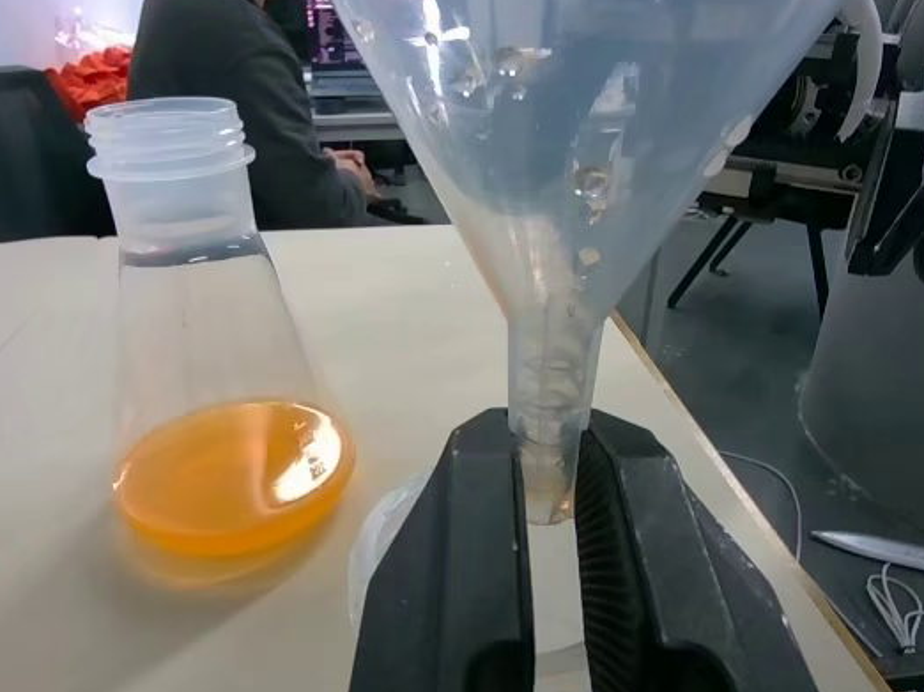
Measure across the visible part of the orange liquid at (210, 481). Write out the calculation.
Real span ≈ 8.6 cm
Edges: (115, 488), (351, 471)
Apparent span = √((351 - 115)² + (488 - 471)²) = 237 px
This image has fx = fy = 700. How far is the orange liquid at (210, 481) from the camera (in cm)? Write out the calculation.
Distance = focal length · real span / apparent span = 700 · 8.6 / 237 = 25.4 cm
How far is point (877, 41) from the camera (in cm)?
19.7
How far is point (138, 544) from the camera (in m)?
0.26
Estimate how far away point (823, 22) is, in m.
0.08
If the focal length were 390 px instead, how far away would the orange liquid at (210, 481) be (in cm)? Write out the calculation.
Distance = focal length · real span / apparent span = 390 · 8.6 / 237 = 14.2 cm
